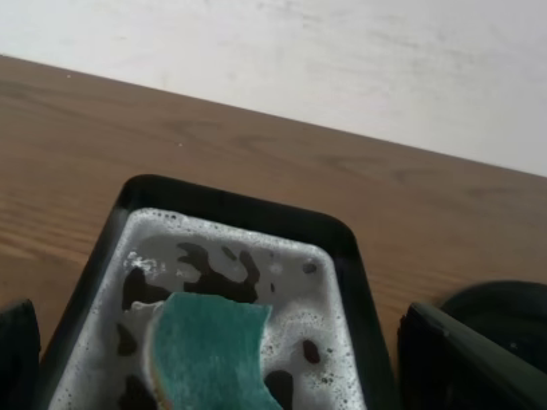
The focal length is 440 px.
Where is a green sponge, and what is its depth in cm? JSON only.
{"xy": [207, 336], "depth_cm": 25.0}
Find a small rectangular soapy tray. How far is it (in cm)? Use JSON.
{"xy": [219, 207], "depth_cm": 35.6}
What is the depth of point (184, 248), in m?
0.334
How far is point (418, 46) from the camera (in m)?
0.558
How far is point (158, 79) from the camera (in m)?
0.589
